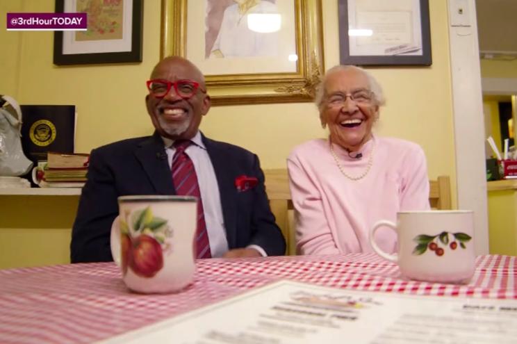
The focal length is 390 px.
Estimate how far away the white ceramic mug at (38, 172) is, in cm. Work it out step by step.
Endpoints: (40, 161), (39, 187)
Real size ≈ 9.7 cm
Size in pixels = √((40 - 39)² + (187 - 161)²) = 26 px
Depth = focal length × real size / size in pixels = 390 × 9.7 / 26 = 145.5 cm
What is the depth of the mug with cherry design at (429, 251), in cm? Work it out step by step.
Endpoints: (370, 245), (473, 245)
Real size ≈ 12.7 cm
Size in pixels = 473 - 370 = 103 px
Depth = focal length × real size / size in pixels = 390 × 12.7 / 103 = 48.1 cm
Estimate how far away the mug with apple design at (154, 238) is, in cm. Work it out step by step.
Endpoints: (152, 195), (152, 293)
Real size ≈ 10.9 cm
Size in pixels = 293 - 195 = 98 px
Depth = focal length × real size / size in pixels = 390 × 10.9 / 98 = 43.4 cm
